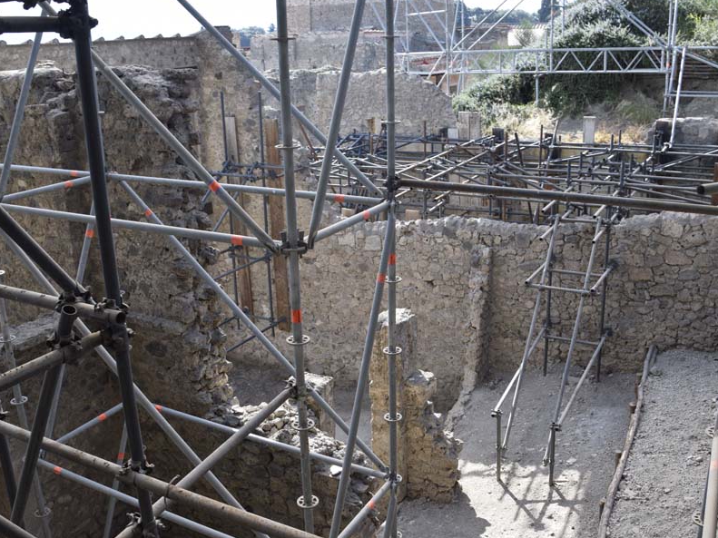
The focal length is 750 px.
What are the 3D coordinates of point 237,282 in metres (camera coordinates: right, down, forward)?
(-1.82, 0.20, 11.23)

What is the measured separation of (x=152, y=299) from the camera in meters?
5.98

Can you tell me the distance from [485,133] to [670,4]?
5614 millimetres

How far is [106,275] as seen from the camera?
2.61 meters

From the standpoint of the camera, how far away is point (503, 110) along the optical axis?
65.6 feet

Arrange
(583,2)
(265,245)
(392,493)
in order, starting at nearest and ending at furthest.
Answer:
1. (265,245)
2. (392,493)
3. (583,2)

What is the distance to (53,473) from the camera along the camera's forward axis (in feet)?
18.5

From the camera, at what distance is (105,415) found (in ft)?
18.3

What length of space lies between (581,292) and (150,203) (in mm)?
4864

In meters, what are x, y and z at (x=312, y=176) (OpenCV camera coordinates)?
(-0.72, -1.44, 11.67)

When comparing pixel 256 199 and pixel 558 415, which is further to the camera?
pixel 256 199

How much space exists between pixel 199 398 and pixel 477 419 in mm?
4306

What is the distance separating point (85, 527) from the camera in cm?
622

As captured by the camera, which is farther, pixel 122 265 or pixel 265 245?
pixel 122 265

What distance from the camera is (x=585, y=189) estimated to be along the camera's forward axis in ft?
40.6

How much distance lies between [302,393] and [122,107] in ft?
9.67

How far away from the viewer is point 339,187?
483 inches

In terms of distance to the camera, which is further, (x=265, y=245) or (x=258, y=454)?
(x=258, y=454)

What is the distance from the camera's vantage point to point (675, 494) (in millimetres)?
6377

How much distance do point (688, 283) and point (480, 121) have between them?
27.9 feet

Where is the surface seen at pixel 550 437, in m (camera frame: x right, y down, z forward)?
(1.93, 1.70, 7.66)

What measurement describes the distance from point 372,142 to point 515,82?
786 cm

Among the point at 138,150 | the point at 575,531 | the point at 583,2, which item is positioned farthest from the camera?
the point at 583,2
